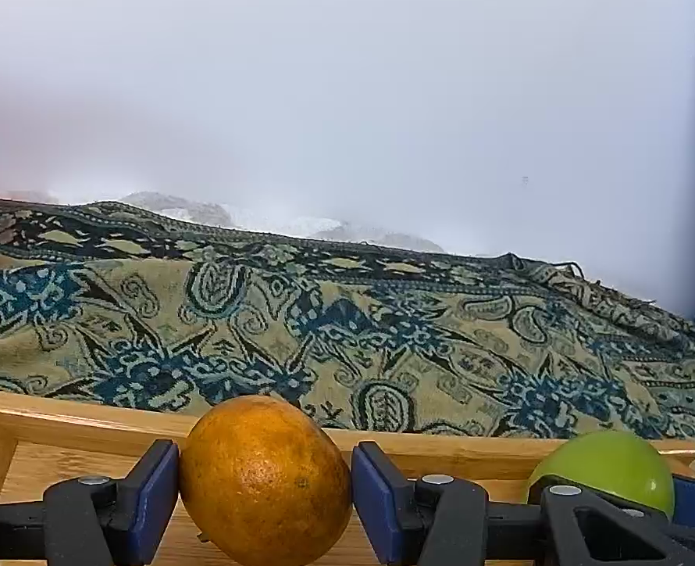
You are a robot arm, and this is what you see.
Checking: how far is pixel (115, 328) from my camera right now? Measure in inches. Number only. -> 11.7
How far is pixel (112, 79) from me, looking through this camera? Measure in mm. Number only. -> 453
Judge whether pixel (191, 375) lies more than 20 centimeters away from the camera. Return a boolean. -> True
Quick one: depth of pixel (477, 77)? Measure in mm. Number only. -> 502
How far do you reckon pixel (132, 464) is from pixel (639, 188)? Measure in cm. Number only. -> 57.7
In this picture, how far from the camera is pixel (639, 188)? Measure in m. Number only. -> 0.579
